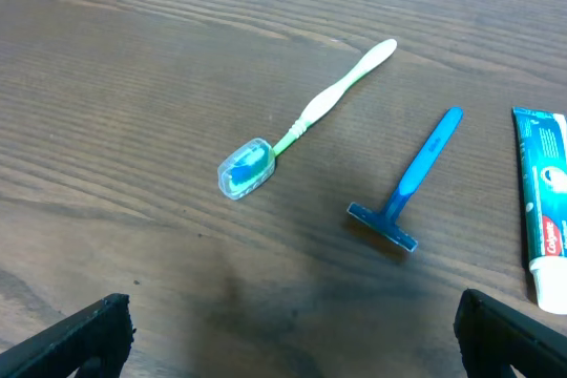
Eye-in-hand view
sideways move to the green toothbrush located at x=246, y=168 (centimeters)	left: 2.3
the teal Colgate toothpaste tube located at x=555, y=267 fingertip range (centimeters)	15.5
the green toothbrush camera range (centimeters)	19.6
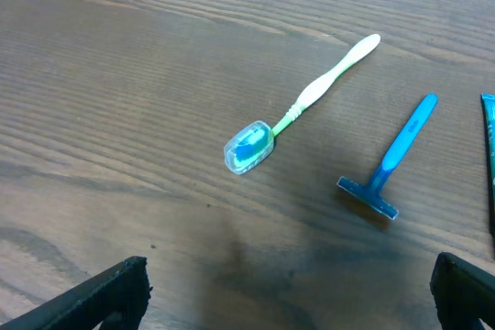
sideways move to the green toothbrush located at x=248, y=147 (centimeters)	left: 2.3
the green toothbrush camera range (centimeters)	19.6
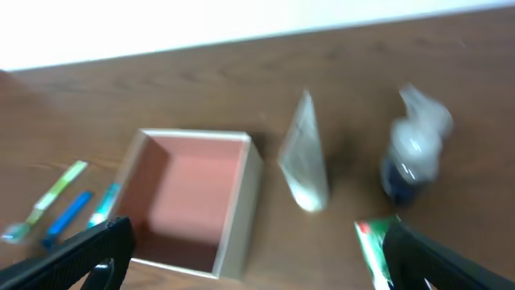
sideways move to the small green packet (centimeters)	right: 15.2
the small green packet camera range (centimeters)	33.7
